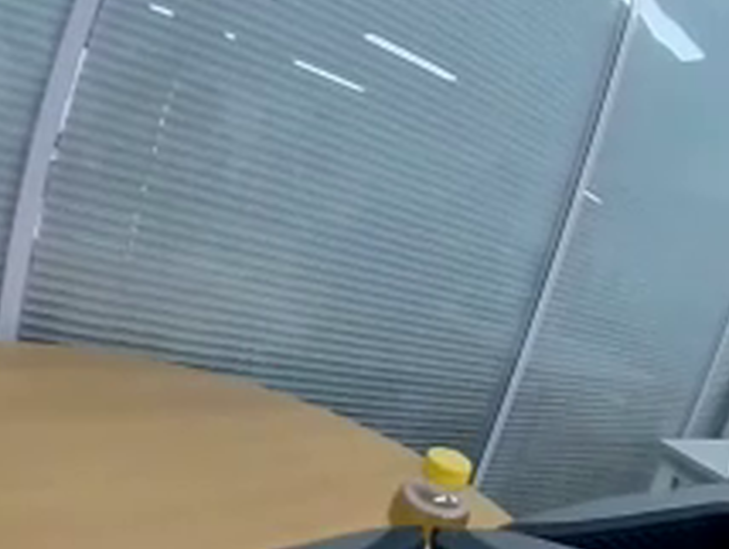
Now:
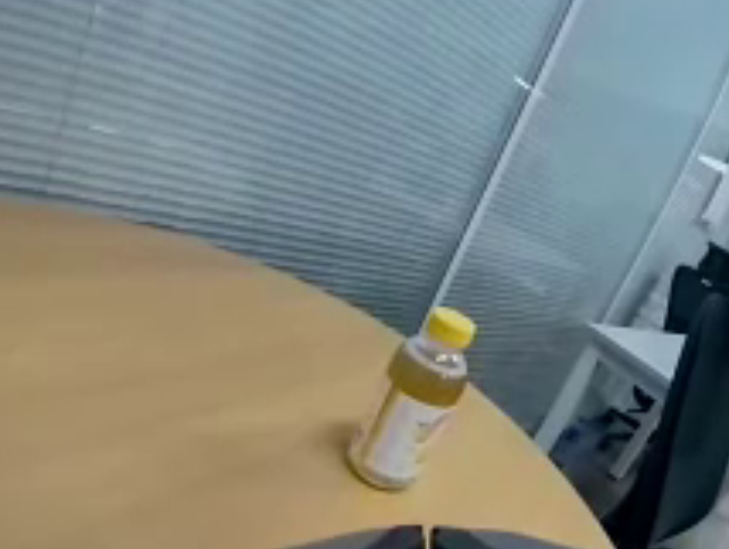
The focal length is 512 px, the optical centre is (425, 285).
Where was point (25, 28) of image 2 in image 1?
[94, 185]
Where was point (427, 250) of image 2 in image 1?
[496, 373]
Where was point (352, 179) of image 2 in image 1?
[405, 307]
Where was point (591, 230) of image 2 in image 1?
[661, 335]
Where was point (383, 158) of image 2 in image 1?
[434, 285]
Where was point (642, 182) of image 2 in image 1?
[710, 280]
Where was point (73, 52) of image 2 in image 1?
[137, 205]
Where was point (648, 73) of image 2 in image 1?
[700, 170]
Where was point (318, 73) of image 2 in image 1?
[363, 210]
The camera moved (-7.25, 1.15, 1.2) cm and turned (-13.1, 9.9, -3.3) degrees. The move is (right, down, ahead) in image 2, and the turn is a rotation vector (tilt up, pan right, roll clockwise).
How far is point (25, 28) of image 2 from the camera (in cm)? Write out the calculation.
Same point in image 1: (94, 185)
Lens distortion: too large to triangulate
Estimated depth ≈ 55.0 cm
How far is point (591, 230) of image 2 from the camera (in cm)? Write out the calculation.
Same point in image 1: (661, 335)
Lens distortion: too large to triangulate
Estimated depth ≈ 171.3 cm
